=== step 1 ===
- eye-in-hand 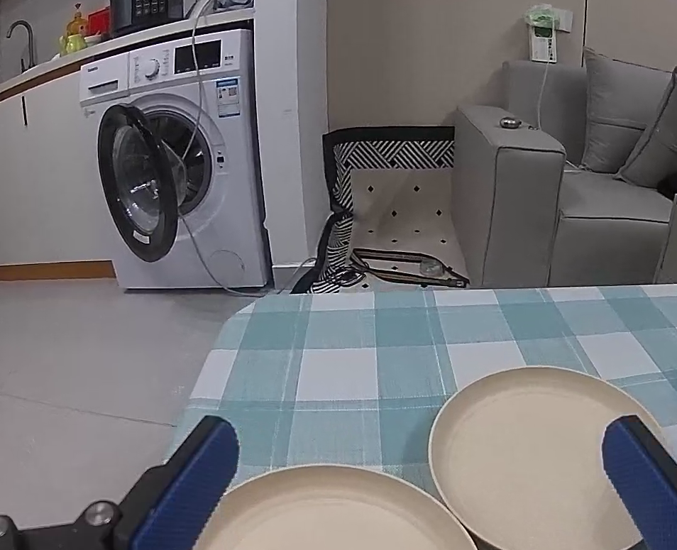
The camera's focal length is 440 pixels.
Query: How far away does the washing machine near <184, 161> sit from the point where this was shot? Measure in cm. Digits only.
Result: 126.1
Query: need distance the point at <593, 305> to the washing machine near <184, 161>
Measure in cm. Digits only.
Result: 118.5
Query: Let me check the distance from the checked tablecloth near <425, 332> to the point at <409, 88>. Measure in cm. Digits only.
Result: 142.3
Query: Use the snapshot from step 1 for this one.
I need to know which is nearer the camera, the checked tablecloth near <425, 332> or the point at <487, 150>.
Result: checked tablecloth near <425, 332>
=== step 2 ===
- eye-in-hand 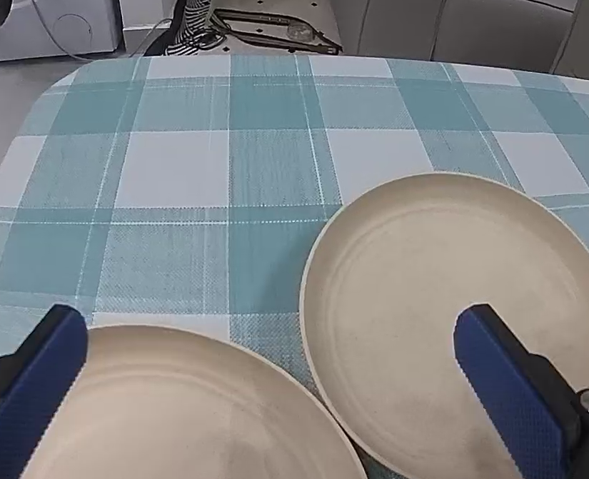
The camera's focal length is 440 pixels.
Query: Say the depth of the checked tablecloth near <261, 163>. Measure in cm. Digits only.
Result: 30.5
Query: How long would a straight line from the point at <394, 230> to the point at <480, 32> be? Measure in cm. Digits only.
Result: 88.3
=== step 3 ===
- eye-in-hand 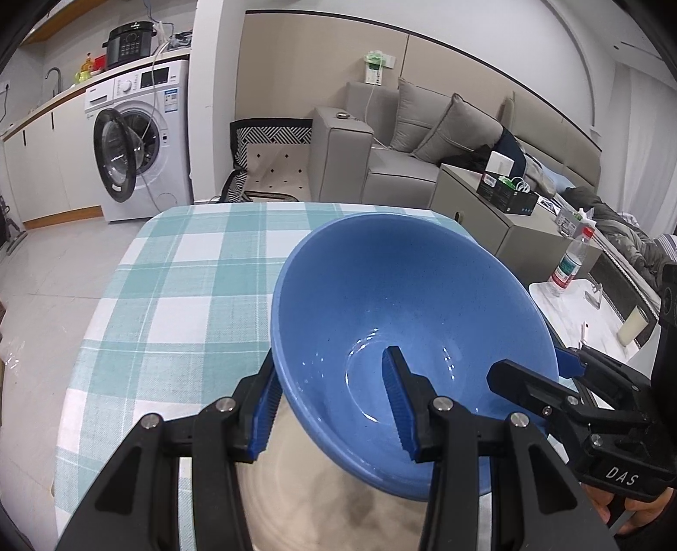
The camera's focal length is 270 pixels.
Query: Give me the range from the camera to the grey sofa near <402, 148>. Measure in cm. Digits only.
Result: 141.9
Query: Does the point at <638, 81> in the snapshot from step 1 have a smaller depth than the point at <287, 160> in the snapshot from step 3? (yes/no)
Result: yes
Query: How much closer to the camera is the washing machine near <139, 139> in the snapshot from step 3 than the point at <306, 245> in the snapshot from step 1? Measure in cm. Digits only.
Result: 59.4
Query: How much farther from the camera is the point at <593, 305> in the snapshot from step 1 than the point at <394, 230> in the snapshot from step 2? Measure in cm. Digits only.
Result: 21.3
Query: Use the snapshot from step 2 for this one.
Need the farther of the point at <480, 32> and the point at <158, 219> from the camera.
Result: point at <480, 32>
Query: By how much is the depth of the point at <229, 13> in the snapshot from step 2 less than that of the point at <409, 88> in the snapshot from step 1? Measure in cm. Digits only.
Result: 32.0
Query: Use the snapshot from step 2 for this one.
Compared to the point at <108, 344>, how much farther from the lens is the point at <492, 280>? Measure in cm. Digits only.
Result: 6.2
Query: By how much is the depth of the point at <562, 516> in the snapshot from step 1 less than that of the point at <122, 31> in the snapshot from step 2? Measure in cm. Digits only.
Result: 88.3
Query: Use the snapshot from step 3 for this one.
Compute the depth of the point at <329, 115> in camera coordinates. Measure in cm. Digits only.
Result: 109.5
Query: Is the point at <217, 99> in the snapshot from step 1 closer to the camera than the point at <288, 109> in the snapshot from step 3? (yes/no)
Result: yes
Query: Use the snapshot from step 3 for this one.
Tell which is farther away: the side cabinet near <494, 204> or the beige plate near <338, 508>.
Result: side cabinet
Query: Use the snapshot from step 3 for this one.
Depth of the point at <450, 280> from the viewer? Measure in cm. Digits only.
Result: 18.6
